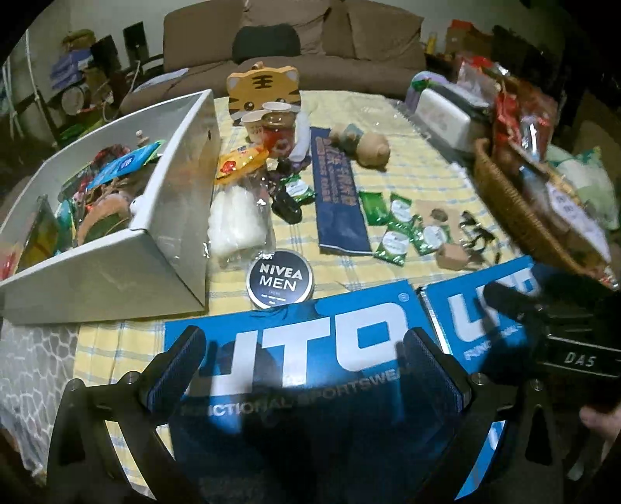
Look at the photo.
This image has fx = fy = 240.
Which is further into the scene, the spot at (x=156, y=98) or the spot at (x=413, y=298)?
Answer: The spot at (x=156, y=98), I'd say.
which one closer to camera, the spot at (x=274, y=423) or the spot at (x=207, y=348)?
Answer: The spot at (x=274, y=423) is closer.
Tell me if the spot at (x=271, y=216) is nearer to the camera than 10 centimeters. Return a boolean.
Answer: false
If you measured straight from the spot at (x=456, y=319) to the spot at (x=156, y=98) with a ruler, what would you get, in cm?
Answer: About 129.5 centimeters apart.
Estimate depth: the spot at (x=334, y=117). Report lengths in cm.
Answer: It's about 44.0 centimeters away.
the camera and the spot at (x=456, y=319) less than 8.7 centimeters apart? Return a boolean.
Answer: false
